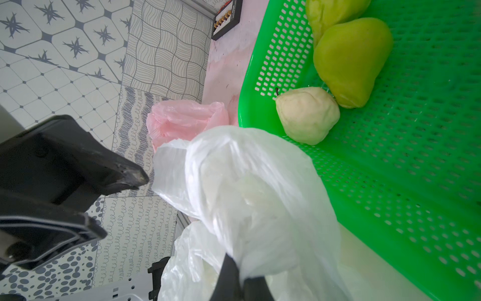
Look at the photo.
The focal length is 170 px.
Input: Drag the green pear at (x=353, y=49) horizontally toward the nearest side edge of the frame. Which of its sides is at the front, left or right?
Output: right
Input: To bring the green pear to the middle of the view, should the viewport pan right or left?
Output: right
